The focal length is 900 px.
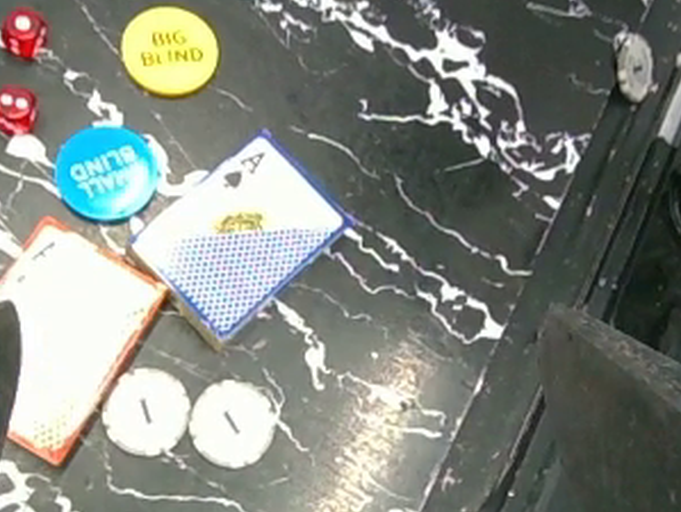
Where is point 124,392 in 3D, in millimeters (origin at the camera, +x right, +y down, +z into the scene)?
(-99, 62, 407)

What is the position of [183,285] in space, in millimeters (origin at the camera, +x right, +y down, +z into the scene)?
(-73, 13, 410)

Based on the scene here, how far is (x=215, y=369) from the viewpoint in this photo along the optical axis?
1.390ft

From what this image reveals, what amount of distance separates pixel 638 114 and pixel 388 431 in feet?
0.831

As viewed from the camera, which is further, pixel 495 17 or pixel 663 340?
pixel 495 17

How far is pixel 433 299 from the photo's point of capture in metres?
0.465

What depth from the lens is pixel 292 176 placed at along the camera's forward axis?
0.440m

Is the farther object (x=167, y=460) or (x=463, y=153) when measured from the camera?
(x=463, y=153)

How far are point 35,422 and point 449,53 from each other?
0.301 metres

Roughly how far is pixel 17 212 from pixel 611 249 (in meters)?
0.318

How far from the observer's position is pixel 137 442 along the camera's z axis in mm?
402

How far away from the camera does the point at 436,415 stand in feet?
1.465

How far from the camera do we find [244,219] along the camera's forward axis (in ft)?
1.403

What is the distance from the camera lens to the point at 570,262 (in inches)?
19.43

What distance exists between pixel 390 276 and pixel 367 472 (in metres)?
0.098

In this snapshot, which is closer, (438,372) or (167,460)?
(167,460)

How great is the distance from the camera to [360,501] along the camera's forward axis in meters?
0.424

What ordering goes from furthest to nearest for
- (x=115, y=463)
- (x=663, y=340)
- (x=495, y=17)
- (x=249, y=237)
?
(x=495, y=17) > (x=663, y=340) > (x=249, y=237) > (x=115, y=463)

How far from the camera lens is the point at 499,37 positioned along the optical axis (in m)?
0.525

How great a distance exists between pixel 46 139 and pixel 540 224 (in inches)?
10.45

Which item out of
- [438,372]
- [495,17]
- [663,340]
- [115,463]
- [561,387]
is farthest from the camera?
[495,17]

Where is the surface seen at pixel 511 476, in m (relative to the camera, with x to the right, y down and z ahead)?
(0.085, 0.110, 0.454)
